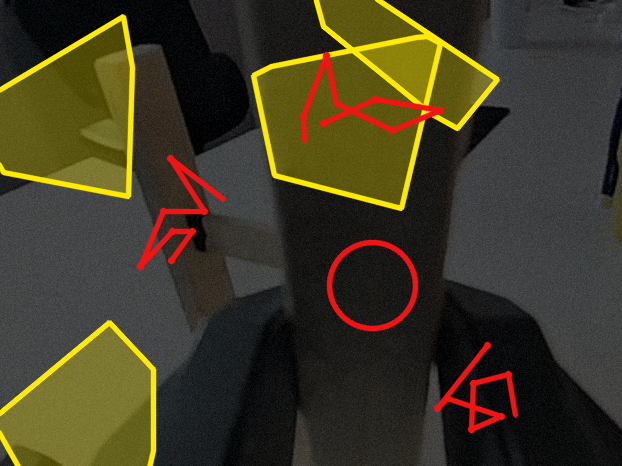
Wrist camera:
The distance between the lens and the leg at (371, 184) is 6.9 cm.
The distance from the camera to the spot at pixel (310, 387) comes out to 8.9 cm.
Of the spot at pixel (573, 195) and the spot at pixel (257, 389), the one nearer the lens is the spot at pixel (257, 389).
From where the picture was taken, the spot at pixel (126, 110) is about 31.4 cm away.
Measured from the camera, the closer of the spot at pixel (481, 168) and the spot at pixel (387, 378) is the spot at pixel (387, 378).
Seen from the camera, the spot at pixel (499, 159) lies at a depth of 70.8 cm.
